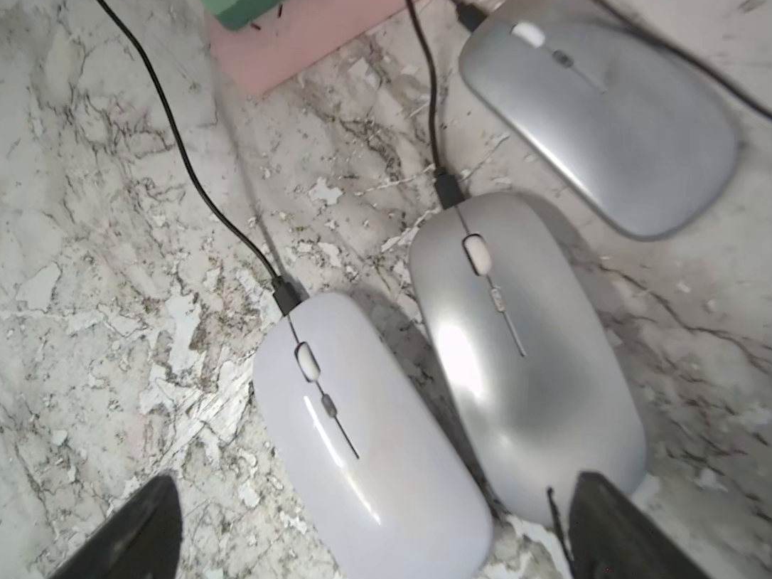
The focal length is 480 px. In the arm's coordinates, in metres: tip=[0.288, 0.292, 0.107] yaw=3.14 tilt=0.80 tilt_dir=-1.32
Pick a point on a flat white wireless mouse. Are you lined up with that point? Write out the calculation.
Flat white wireless mouse: at (370, 452)
Spot straight below the gripper: (417, 460)
Error right in the picture: about -0.016 m
Error up in the picture: about 0.002 m
Picture right, in the arm's axes = (cos(yaw), sin(yaw)) = (cos(3.14), sin(3.14)) = (-1.000, 0.002)
Picture up, in the arm's axes = (-sin(yaw), cos(yaw)) = (-0.002, -1.000)
Move = error right * picture right + error up * picture up = -0.016 * (-1.000, 0.002) + 0.002 * (-0.002, -1.000) = (0.016, -0.002) m
Goal = tip + move = (0.288, 0.292) + (0.016, -0.002) = (0.304, 0.290) m
Length of the move = sqrt(0.016^2 + (-0.002)^2) = 0.016 m
Lined up (within 0.02 m)? 0.016 < 0.02, so yes
